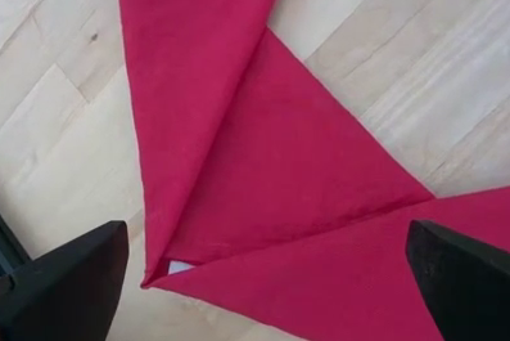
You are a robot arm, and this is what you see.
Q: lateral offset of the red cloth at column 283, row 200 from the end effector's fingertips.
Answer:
right: 1.9 centimetres
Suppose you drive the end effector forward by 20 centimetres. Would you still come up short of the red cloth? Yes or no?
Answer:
no
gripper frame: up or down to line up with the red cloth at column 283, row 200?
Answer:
down
